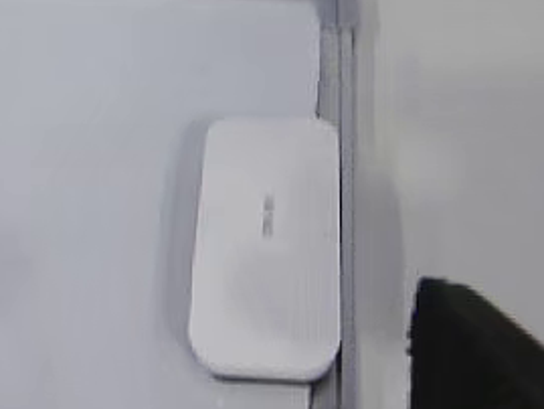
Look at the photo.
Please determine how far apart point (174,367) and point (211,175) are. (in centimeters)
around 9 centimeters

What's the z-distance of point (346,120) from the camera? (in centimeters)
around 51 centimeters

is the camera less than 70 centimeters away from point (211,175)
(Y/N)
Y

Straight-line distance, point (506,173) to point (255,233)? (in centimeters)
around 13 centimeters

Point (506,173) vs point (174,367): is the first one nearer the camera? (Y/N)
N

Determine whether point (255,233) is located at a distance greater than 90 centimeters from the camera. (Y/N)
N

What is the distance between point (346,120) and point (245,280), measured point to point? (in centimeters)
around 12 centimeters

